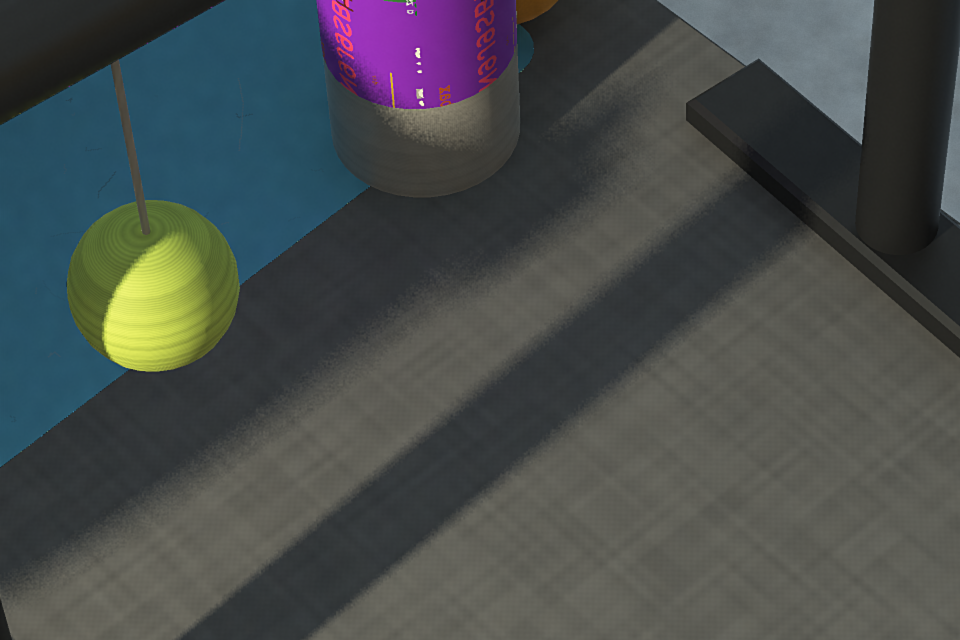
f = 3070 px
### Guess how far the point at [821, 197] is from the lens. I need it in inches. Leave out the unit.
37

### What depth would a depth sensor at the camera report for the point at [185, 71] (inches)? Leave out the unit.
39

### What's the length of the vector from the ball at pixel [153, 286] to the point at [185, 71] (inches)? Leave out the unit.
12

### The point at [950, 204] is how far from the point at [274, 100] (inches)? Leave out the unit.
49

### Do you think the point at [274, 100] or the point at [950, 204] is closer to the camera?
point at [274, 100]

### what is distance of the ball at pixel [153, 286] to the camera
I need it in inches. Leave out the unit.
27

### how far the point at [911, 264] from the point at [957, 124]
I need it in inches. Leave out the unit.
52

### Need the farther of the point at [911, 264] and the point at [957, 124] from the camera.
point at [957, 124]

